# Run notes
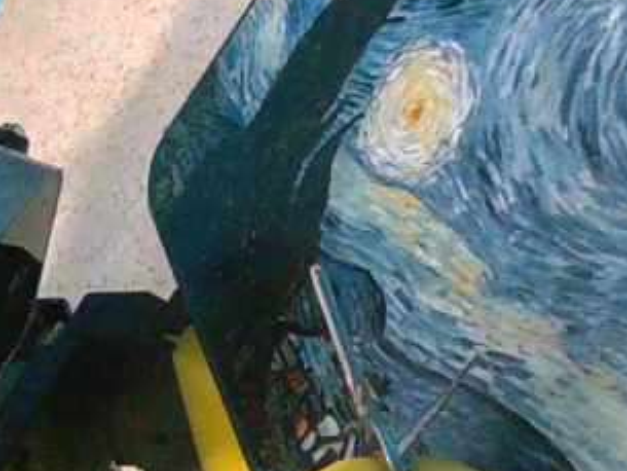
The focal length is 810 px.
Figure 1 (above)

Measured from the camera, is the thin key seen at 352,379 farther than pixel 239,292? no
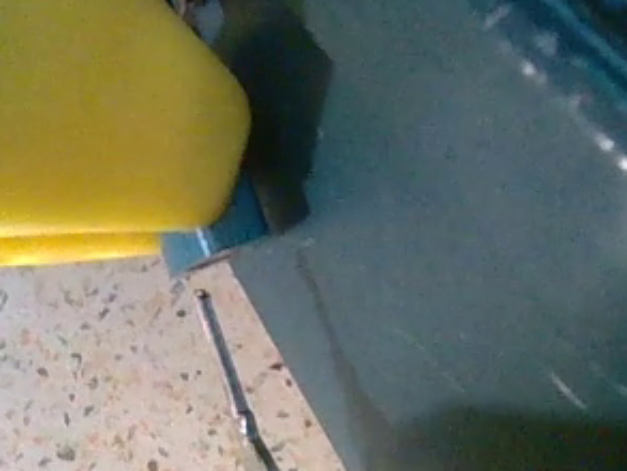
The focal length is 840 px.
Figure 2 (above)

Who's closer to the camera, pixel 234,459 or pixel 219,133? pixel 219,133
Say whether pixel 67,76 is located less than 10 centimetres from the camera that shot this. yes
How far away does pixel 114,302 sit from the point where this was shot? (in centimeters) 18.7 centimetres
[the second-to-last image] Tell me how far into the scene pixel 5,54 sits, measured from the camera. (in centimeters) 53.5 centimetres
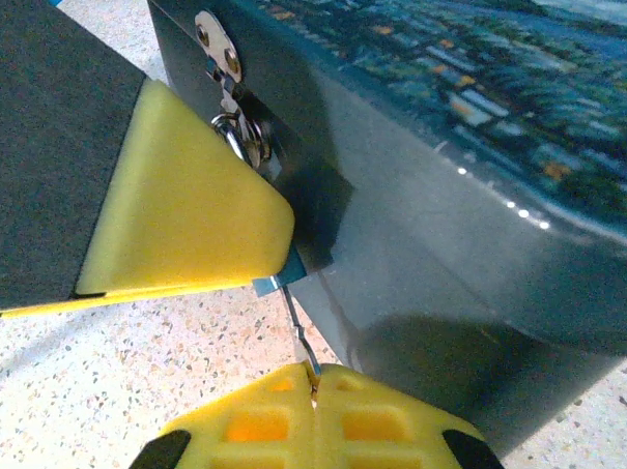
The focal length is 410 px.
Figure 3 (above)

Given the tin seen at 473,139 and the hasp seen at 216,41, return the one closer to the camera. the tin
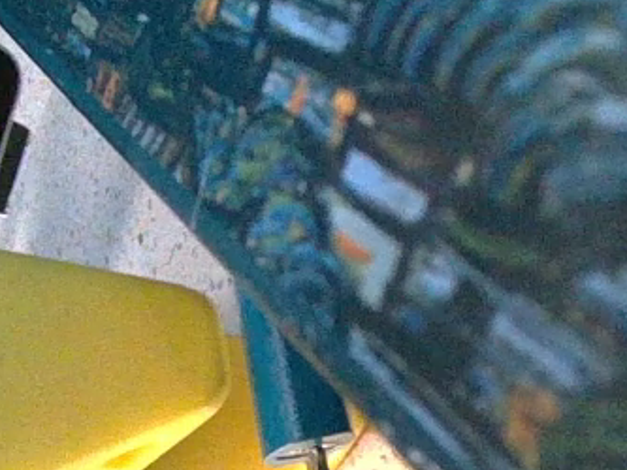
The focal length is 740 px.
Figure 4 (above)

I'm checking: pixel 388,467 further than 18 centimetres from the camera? no
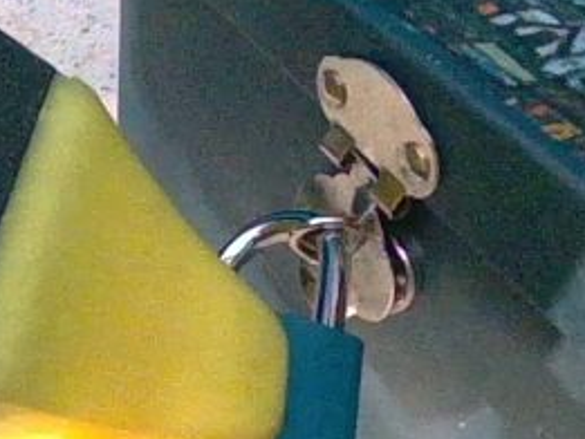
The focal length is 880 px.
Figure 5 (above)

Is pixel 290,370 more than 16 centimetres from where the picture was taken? no
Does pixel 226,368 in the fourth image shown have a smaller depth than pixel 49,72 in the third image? no
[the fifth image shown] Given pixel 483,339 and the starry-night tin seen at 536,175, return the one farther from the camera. pixel 483,339
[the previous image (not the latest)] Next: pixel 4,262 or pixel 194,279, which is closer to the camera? pixel 4,262
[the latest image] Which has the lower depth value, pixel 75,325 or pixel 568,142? pixel 75,325
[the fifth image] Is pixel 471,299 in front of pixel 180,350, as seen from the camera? no
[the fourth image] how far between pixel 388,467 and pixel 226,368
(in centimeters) 5.6 centimetres
